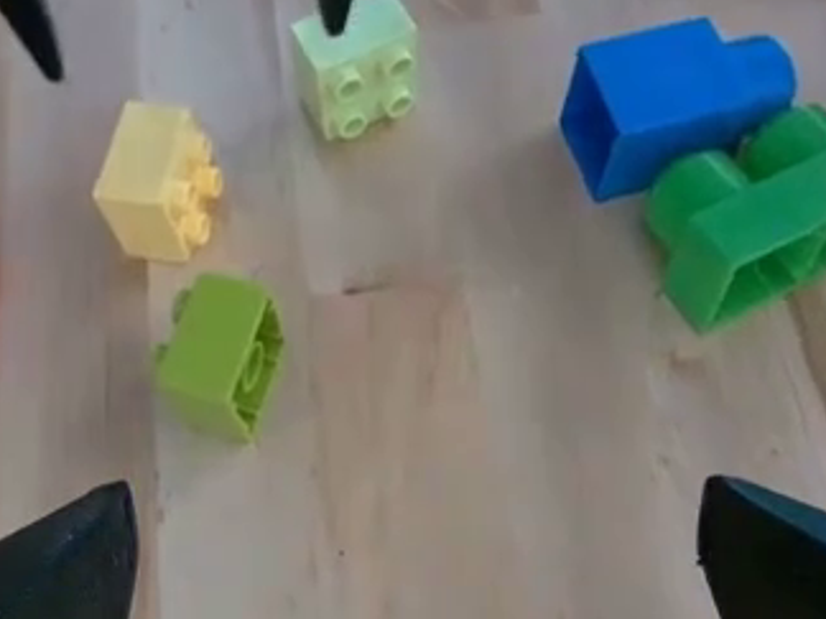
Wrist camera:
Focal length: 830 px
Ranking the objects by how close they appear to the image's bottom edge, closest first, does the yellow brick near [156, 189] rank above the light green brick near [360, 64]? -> yes
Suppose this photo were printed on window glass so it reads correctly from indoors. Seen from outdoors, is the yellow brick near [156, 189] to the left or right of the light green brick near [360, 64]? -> right
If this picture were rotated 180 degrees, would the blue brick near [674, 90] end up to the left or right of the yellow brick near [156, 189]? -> left
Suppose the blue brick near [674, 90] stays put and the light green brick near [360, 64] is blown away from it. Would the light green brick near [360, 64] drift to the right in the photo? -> no
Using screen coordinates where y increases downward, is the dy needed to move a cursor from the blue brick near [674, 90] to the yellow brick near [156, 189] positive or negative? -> positive
